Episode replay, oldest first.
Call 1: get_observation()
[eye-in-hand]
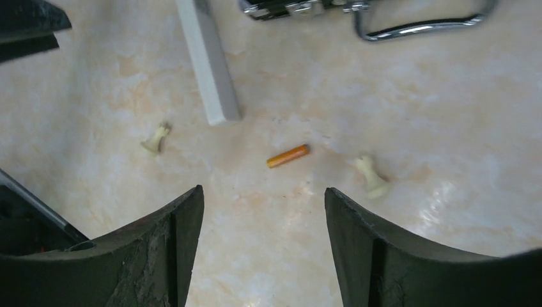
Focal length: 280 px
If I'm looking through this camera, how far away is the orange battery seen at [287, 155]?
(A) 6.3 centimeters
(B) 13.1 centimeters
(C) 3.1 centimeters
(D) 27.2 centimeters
(D)
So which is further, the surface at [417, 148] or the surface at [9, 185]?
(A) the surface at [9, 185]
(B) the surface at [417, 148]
(A)
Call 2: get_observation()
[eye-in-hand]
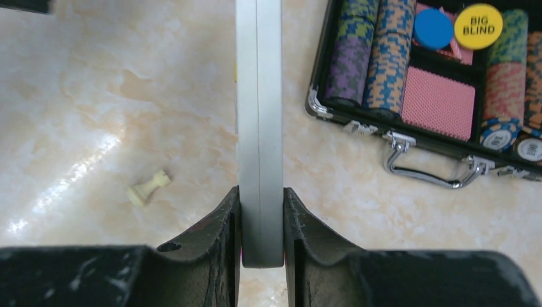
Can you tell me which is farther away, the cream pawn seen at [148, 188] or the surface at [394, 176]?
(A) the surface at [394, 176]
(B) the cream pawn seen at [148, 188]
(A)
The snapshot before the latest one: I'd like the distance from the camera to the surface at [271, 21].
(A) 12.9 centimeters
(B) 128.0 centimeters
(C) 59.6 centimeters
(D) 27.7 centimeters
(D)
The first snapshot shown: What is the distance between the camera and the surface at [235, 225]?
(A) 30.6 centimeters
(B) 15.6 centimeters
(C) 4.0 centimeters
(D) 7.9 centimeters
(A)
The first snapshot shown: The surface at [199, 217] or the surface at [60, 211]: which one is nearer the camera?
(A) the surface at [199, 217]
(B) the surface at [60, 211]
(A)
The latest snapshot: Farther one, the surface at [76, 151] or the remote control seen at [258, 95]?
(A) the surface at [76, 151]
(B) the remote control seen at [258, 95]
(A)
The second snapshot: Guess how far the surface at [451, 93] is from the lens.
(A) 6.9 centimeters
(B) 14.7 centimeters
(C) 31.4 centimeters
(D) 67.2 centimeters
(C)
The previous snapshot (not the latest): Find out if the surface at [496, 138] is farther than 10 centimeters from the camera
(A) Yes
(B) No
(A)
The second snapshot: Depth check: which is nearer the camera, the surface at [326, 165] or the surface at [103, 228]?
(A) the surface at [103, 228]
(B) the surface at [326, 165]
(A)
